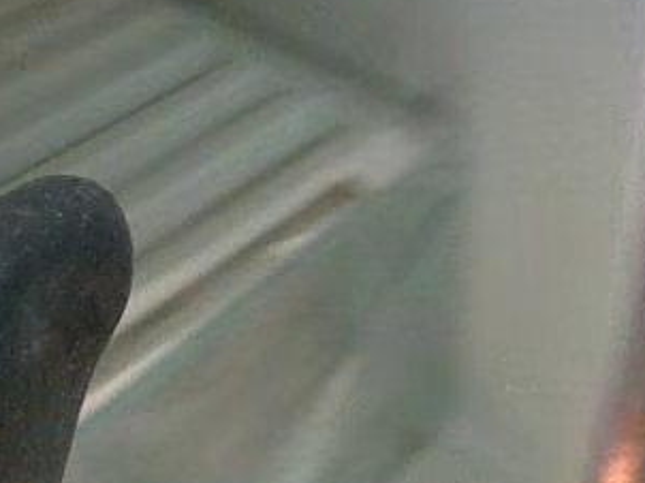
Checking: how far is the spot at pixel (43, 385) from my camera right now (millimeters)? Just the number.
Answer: 80
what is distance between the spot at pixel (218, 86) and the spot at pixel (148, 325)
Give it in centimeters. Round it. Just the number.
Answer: 13
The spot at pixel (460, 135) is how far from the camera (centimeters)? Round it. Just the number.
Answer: 38
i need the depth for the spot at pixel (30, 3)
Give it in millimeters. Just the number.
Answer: 462
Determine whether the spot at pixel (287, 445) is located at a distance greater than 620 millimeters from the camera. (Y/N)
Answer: N
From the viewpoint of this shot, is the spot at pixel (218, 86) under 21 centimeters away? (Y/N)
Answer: N
